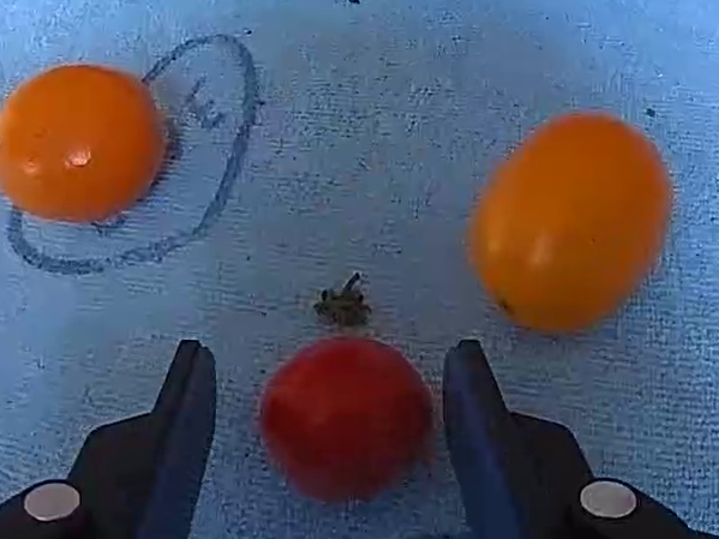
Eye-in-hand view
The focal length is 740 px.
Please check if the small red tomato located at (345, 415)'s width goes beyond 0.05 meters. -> No.
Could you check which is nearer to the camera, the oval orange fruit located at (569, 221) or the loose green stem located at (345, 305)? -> oval orange fruit
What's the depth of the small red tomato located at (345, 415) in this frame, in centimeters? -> 11.3
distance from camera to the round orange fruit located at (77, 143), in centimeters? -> 15.4
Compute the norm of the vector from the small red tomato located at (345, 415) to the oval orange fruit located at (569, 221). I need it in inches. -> 1.9
